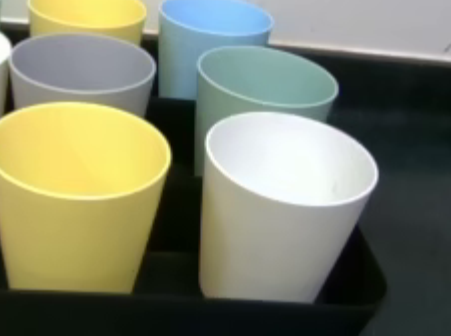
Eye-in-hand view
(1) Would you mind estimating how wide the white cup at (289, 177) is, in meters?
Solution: 0.064
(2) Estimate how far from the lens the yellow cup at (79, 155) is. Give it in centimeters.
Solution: 29.2
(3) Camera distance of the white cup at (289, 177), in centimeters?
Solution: 30.0
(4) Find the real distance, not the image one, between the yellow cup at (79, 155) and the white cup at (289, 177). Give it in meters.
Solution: 0.097
